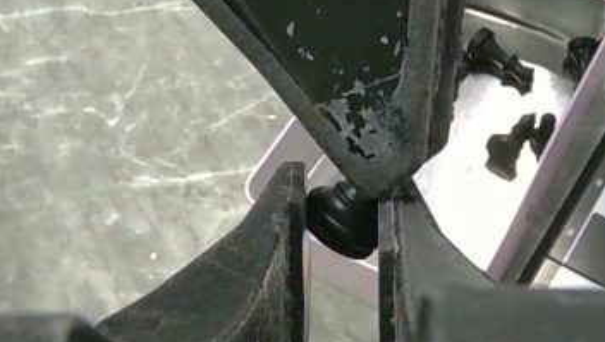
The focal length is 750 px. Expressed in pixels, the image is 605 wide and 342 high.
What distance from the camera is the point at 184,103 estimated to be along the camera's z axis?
17.36 inches

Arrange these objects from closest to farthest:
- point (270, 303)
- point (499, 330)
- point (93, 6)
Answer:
point (499, 330) < point (270, 303) < point (93, 6)

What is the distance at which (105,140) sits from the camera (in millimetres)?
436

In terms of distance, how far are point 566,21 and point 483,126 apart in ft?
0.26

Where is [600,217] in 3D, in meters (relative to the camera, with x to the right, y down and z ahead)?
(0.141, 0.022, 0.342)

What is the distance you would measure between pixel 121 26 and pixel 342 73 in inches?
15.40

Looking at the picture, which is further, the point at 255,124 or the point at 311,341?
the point at 255,124

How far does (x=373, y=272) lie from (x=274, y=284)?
0.23 meters

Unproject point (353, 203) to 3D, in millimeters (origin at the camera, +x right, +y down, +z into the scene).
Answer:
(9, 5, 130)

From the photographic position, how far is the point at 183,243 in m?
0.39

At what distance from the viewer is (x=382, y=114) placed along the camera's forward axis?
0.12m

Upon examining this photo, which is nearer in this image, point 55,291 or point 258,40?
point 258,40

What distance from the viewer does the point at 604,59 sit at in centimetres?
37.1

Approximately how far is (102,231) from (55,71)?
12.4 cm

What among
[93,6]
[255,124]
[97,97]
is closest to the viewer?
[255,124]

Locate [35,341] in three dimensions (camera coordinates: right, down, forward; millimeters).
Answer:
(-13, 8, 38)

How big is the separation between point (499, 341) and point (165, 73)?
0.44 m

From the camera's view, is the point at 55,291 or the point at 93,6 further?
the point at 93,6

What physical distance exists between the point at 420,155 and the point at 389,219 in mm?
14

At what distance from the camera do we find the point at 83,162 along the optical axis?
43.0 centimetres

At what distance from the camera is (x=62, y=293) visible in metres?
0.39

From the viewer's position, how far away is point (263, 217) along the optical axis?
0.12 meters

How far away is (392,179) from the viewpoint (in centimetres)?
12.3
